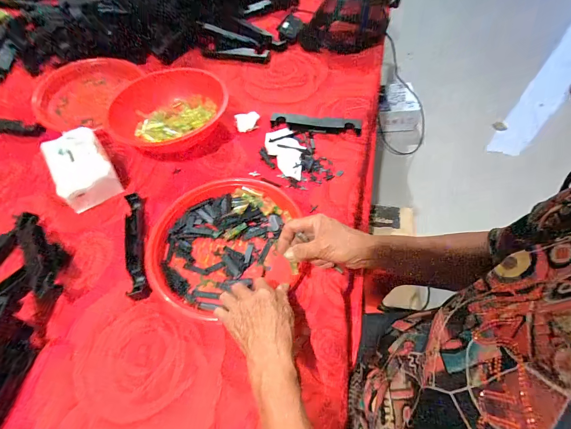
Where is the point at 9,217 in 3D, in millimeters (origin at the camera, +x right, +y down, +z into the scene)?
(-513, 5, 543)

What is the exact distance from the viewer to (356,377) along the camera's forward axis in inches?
16.39

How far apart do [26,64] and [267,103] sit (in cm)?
76.4

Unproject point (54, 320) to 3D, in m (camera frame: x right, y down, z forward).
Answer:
(-0.343, 0.157, 0.435)

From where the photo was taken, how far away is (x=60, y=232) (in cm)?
51.6

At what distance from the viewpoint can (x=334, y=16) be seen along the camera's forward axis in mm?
873

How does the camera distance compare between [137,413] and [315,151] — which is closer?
[137,413]

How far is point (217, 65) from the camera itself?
83.9 centimetres

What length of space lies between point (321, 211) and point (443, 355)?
32.0cm

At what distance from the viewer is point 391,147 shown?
132.9 centimetres

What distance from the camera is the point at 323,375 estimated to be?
1.263 feet

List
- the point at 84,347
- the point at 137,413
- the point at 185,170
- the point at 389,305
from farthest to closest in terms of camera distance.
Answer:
1. the point at 389,305
2. the point at 185,170
3. the point at 84,347
4. the point at 137,413

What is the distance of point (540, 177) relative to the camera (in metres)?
1.577

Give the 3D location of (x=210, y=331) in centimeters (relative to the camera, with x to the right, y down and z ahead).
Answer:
(-10.5, 16.4, 41.2)

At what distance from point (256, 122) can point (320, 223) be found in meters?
0.367

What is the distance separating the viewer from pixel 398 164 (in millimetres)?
1333

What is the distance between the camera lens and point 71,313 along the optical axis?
1.450ft

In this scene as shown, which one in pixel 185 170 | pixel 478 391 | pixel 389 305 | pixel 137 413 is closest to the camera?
pixel 478 391

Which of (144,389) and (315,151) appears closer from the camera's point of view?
(144,389)

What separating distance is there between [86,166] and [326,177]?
44.6cm

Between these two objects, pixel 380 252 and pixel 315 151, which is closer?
pixel 380 252

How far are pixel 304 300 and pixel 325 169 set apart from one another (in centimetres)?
26.9

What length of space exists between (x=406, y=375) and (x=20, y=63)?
1.244 metres
